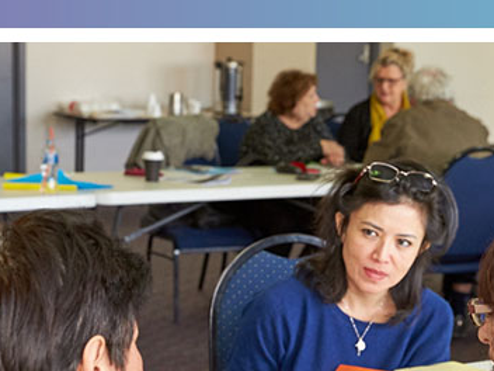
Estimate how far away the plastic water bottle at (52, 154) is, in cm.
462.5
